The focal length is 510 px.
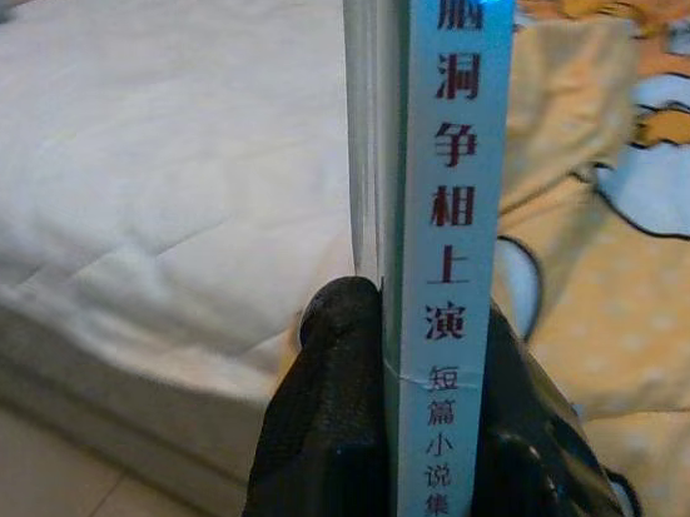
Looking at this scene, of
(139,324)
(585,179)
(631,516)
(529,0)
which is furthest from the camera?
(529,0)

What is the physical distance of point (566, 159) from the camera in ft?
1.189

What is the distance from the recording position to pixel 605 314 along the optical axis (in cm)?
31.5

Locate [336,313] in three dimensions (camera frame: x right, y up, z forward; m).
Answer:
(-0.001, -0.008, 0.078)

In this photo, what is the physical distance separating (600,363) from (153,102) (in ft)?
1.880

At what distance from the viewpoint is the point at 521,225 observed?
34.0cm

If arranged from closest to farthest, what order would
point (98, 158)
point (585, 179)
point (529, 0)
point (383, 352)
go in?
point (383, 352), point (585, 179), point (98, 158), point (529, 0)

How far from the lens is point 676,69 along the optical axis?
1.713 ft

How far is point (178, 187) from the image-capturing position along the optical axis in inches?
19.30

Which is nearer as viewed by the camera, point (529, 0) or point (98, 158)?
point (98, 158)

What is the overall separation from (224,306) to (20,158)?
0.343 m

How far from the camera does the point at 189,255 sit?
0.438 meters

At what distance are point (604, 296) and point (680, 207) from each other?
11.5 centimetres

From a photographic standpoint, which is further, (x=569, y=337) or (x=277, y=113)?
(x=277, y=113)

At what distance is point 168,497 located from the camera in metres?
0.863

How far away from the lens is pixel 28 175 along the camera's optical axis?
0.551m

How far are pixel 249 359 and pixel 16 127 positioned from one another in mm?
454

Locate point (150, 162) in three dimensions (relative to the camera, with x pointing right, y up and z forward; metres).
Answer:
(-0.198, 0.098, 0.528)

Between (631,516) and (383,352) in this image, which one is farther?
(631,516)

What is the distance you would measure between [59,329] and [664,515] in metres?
0.526

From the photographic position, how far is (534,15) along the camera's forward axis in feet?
2.262

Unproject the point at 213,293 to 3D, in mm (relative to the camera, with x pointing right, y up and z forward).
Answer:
(-106, -29, 417)
